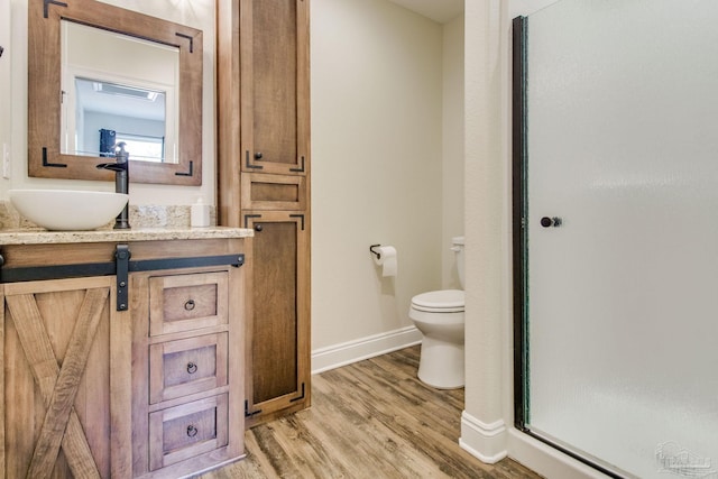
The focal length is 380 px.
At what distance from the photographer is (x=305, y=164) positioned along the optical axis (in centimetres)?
201

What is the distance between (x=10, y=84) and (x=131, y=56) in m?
0.49

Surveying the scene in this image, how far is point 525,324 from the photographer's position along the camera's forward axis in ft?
5.27

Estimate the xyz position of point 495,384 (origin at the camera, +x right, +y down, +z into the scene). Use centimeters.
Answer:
(59, 62, 164)

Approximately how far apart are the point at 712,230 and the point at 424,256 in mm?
2078

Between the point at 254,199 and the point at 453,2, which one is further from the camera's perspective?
the point at 453,2

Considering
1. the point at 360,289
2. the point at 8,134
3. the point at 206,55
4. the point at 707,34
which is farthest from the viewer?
the point at 360,289

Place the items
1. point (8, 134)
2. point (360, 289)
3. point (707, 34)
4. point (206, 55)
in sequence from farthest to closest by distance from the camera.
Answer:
1. point (360, 289)
2. point (206, 55)
3. point (8, 134)
4. point (707, 34)

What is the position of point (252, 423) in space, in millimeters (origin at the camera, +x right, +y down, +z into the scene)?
(-516, 895, 1859)

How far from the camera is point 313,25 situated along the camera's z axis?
2484 mm

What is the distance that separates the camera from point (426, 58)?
10.3 ft

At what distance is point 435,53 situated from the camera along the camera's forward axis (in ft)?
10.5

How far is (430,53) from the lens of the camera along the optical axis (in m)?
3.15

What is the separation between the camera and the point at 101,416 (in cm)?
132

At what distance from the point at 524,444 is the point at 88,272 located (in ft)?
5.83

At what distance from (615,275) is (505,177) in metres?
0.56

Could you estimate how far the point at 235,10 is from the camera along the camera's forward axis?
1.77 meters

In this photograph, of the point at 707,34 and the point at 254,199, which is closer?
the point at 707,34

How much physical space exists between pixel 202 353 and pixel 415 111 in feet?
7.87

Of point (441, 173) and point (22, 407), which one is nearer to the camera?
point (22, 407)

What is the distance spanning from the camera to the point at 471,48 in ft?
5.43

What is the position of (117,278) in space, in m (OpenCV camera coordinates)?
(-0.84, 0.14, 1.33)

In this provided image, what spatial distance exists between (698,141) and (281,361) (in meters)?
1.88
